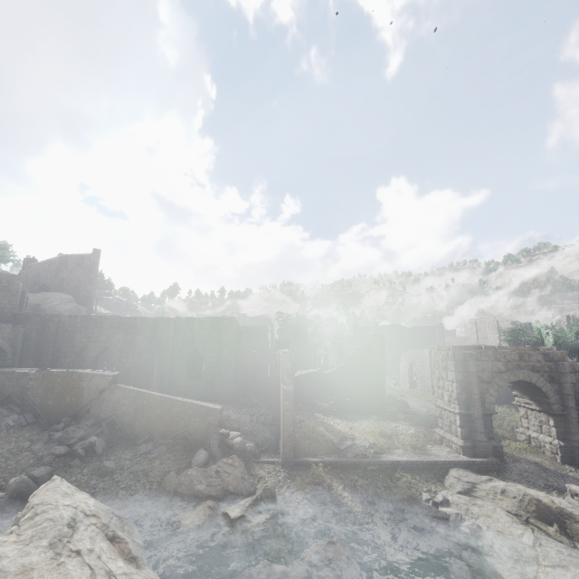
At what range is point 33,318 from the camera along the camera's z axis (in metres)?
23.9

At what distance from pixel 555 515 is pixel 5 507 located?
20628 millimetres

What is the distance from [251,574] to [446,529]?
7560 millimetres

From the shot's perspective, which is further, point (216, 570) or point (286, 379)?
point (286, 379)

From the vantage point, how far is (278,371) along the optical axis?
55.1ft

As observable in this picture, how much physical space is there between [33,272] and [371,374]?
5735 cm

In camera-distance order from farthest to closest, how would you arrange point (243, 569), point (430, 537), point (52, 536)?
point (430, 537) > point (243, 569) > point (52, 536)

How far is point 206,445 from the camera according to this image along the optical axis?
15273 millimetres

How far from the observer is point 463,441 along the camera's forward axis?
1648cm

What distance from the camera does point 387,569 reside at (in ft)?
33.2

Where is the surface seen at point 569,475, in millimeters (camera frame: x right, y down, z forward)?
(14644, 9723, 15141)

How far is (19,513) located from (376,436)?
16670 mm

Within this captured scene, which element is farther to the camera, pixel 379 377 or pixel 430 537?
pixel 379 377

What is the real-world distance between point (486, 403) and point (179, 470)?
56.0 ft

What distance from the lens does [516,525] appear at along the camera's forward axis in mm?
11336

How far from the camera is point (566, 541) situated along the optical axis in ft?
34.8

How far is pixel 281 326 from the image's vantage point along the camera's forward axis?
19906 millimetres

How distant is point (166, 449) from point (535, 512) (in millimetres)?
16609

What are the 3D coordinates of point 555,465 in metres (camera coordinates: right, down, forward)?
(14.69, 9.73, 16.02)

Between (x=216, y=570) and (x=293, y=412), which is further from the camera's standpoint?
(x=293, y=412)

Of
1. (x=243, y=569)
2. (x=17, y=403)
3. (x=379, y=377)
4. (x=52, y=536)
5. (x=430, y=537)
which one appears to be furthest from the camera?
(x=379, y=377)

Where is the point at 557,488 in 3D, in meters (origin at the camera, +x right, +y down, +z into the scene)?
(12.61, 9.34, 13.61)

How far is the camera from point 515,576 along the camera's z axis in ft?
31.8
